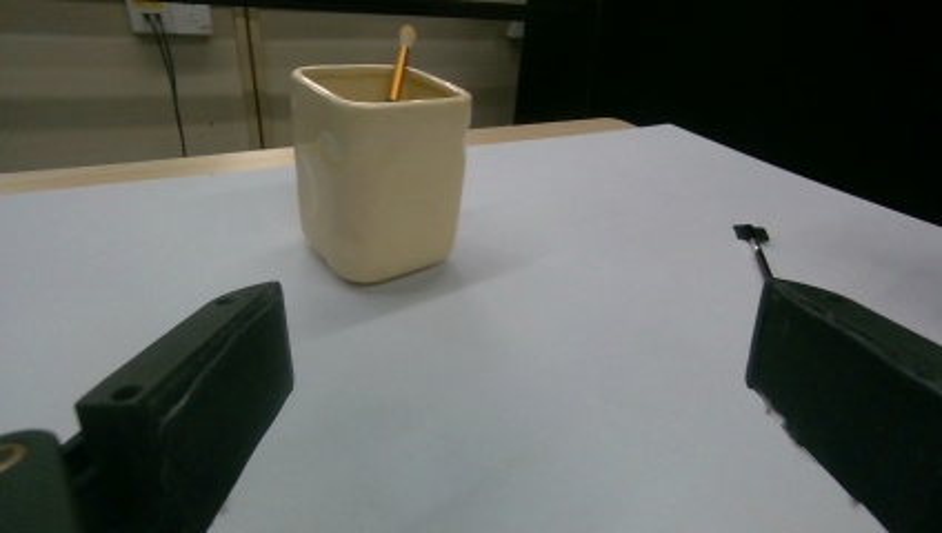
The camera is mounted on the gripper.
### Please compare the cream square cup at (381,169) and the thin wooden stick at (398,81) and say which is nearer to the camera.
cream square cup

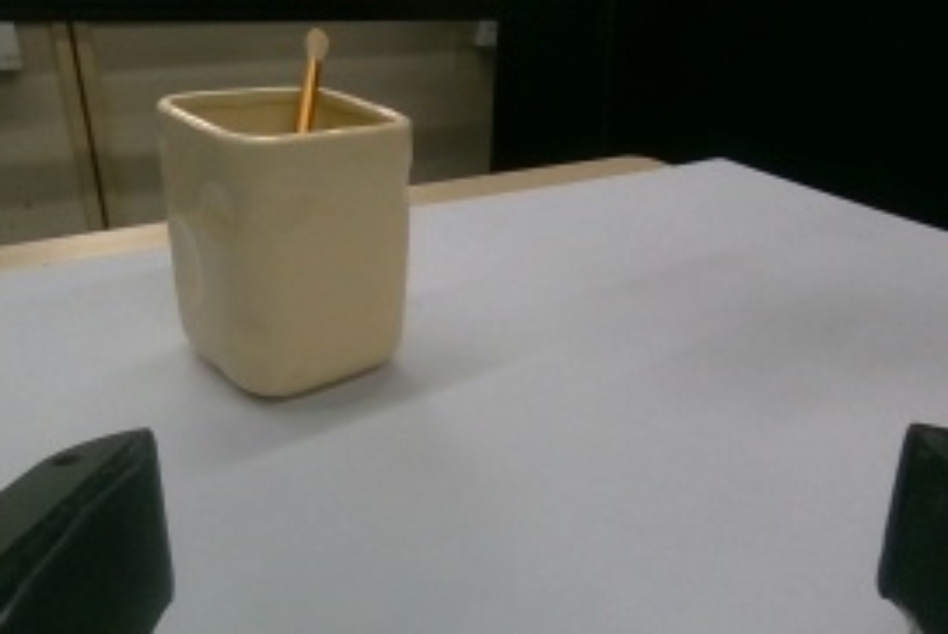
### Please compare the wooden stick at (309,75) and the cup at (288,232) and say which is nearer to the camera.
cup

